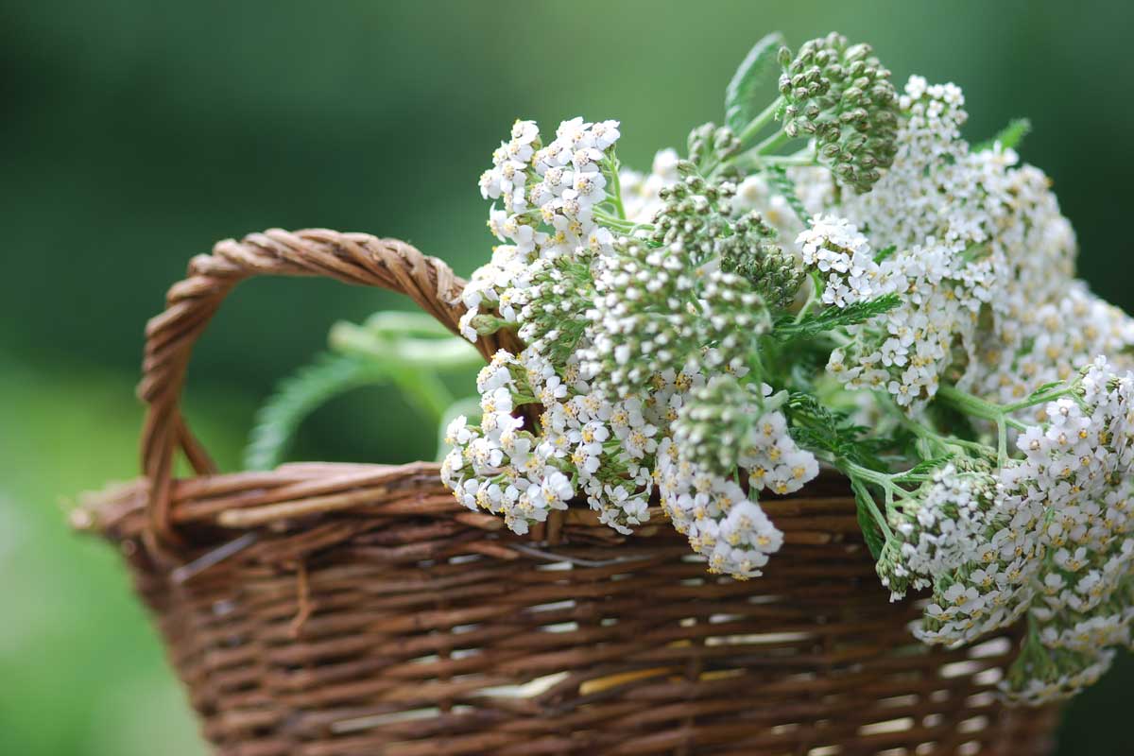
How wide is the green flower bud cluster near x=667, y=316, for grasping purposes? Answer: 3.0 centimeters
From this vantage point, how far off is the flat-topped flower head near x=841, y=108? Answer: 26.9 centimeters
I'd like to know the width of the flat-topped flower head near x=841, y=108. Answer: 3.1 centimeters
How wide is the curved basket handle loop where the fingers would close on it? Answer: 6.7 centimeters
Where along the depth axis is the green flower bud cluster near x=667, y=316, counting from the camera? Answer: 23.8 centimeters
